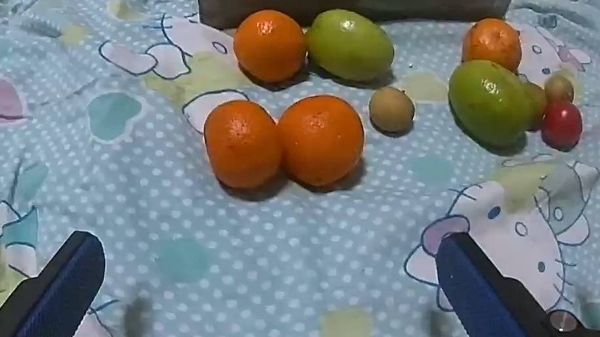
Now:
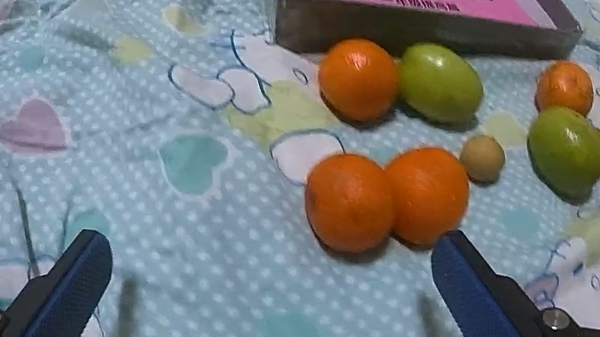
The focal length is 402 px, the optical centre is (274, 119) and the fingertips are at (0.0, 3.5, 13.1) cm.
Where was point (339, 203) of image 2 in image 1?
[221, 140]
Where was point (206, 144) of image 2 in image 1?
[123, 100]
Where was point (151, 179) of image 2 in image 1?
[81, 133]
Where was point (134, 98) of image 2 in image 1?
[74, 72]
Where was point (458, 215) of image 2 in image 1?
[354, 157]
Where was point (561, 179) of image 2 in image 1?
[483, 129]
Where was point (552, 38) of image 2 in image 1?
[481, 0]
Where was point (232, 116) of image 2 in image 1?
[150, 80]
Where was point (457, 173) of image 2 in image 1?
[346, 116]
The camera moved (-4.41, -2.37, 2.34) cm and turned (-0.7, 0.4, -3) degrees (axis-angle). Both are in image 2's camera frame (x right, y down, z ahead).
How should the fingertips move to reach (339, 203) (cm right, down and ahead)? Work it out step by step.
Same point in image 1: (221, 140)
Lens distortion: small
Without the rotation = (221, 140) rotated by (0.7, -0.4, 3) degrees = (217, 132)
Disparity in x = 217 - 339 = -122 px
Pixels from centre = 217 - 274 = -57 px
Depth = (focal length * move right - pixels from centre * move ahead) / disparity = (402 * (-4.41) - (-57) * 2.34) / (-122) = (-1772.82 - (-133.38)) / (-122) = -1639.44 / (-122) = 13.4 cm
Right of the camera = (x - centre x) * depth / focal length = (339 - 274) * 13.4 / 402 = 2.2 cm
Down from the camera = (y - centre y) * depth / focal length = (203 - 119) * 13.4 / 402 = 2.8 cm
Offset = (right, down, depth) - fingertips = (2.2, 2.8, 13.4) - (0.0, 3.5, 13.1) = (2.2, -0.7, 0.3) cm
Would the fingertips close on that exact spot? maybe
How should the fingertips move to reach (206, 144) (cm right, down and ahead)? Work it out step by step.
Same point in image 1: (123, 100)
Lens distortion: too large to triangulate
Depth: about 15.3 cm
Right of the camera = (x - centre x) * depth / focal length = (206 - 274) * 15.3 / 402 = -2.6 cm
Down from the camera = (y - centre y) * depth / focal length = (144 - 119) * 15.3 / 402 = 1.0 cm
Offset = (right, down, depth) - fingertips = (-2.6, 1.0, 15.3) - (0.0, 3.5, 13.1) = (-2.6, -2.5, 2.2) cm
Would the fingertips close on that exact spot? no
